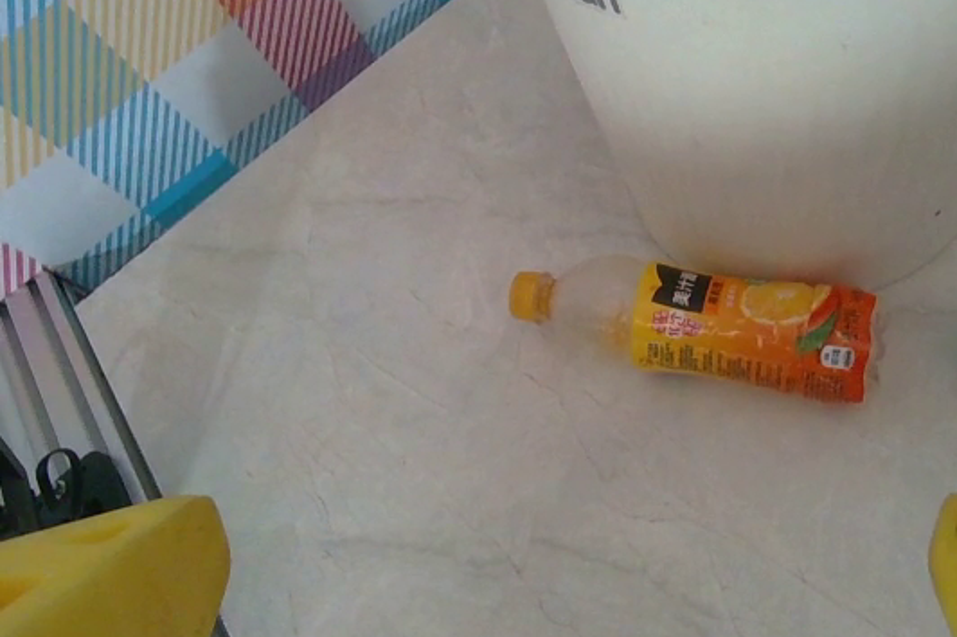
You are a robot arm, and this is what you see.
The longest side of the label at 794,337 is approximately 11.7 centimetres.
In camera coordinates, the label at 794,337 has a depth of 34.7 centimetres.
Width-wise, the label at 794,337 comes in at 5.1 centimetres.
